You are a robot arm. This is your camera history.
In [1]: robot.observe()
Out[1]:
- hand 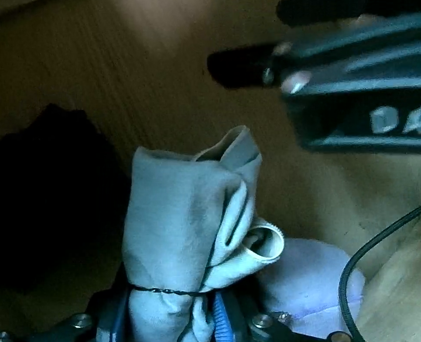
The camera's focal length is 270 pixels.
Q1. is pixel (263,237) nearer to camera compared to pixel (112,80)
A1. Yes

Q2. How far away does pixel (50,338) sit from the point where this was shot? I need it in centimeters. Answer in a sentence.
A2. The depth is 5.7 cm.

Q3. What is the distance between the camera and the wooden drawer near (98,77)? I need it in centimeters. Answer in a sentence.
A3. The wooden drawer near (98,77) sits about 13.1 cm away.

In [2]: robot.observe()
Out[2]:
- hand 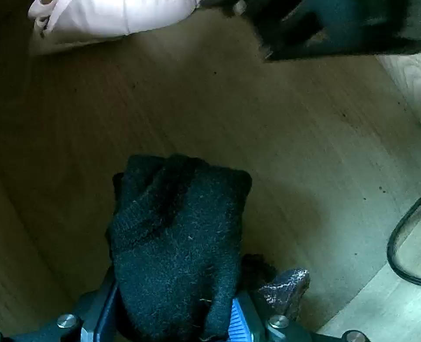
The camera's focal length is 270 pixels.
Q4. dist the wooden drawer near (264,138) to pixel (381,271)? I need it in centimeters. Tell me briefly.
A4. Around 12.9 cm, point to point.

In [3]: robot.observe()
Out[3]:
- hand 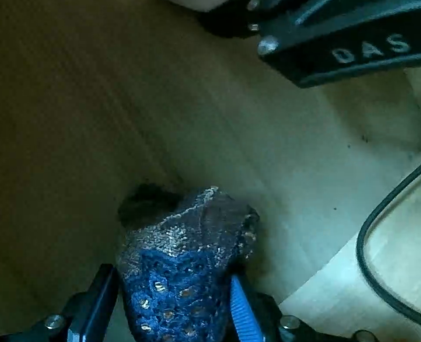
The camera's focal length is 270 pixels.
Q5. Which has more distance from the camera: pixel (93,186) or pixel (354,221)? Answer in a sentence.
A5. My answer is pixel (354,221).

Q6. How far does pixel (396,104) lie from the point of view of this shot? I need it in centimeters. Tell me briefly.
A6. Maybe 16.2 cm.

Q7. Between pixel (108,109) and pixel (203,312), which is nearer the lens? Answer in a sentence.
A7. It looks like pixel (203,312) is nearer.

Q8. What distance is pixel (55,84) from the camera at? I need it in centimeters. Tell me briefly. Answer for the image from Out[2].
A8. Roughly 16.4 cm.

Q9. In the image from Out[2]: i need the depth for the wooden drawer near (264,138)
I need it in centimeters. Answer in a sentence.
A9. The wooden drawer near (264,138) sits about 16.3 cm away.

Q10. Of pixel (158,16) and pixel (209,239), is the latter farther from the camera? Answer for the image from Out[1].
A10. No

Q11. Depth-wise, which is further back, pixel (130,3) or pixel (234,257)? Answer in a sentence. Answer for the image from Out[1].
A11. It's pixel (130,3).

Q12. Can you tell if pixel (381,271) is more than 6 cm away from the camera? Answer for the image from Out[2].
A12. Yes

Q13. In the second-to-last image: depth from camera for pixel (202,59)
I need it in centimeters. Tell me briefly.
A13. Approximately 17.1 cm.

